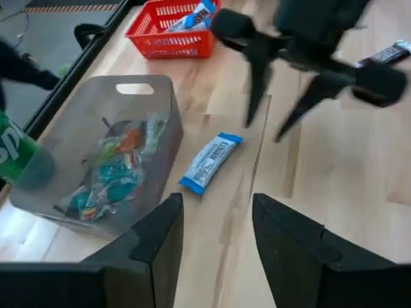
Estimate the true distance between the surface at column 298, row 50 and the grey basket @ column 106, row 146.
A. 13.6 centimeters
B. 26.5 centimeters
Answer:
B.
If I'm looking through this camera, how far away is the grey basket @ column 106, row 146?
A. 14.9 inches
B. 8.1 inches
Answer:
A.
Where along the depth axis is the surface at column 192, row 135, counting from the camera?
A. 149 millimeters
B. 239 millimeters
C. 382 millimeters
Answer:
C.
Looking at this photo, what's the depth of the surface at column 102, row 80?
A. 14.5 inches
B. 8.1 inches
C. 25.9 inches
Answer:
A.
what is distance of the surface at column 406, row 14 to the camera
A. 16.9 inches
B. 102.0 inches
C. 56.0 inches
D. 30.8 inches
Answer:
A.
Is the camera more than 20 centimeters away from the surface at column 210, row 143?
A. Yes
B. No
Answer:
A.
